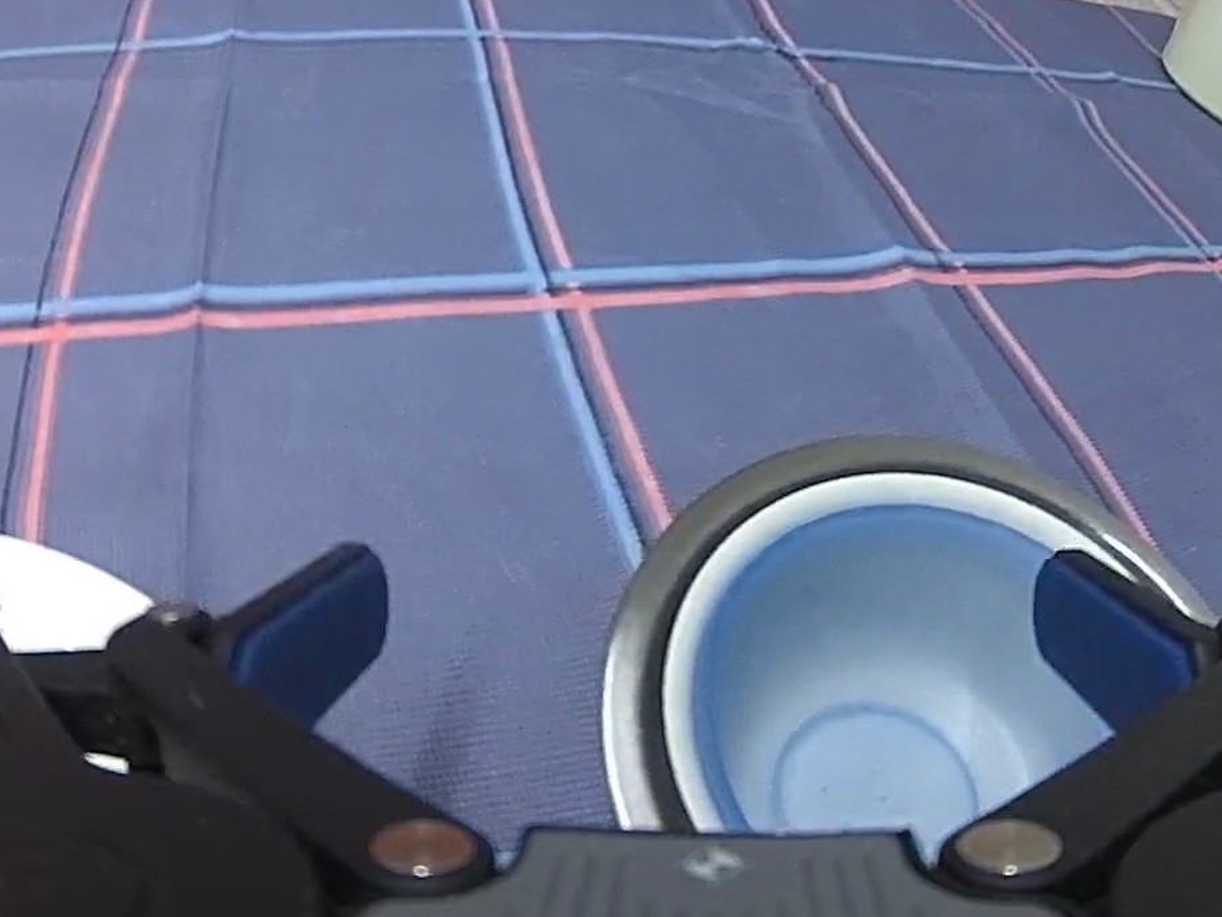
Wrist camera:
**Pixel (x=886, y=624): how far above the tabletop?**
18 mm.

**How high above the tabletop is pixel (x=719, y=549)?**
45 mm.

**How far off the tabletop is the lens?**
198 mm.

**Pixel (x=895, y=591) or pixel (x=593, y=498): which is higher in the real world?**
Pixel (x=895, y=591).

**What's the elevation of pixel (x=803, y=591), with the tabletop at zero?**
30 mm.

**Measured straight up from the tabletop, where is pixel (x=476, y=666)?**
0 mm.

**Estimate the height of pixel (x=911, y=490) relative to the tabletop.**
49 mm.

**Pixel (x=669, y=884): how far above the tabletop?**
134 mm.

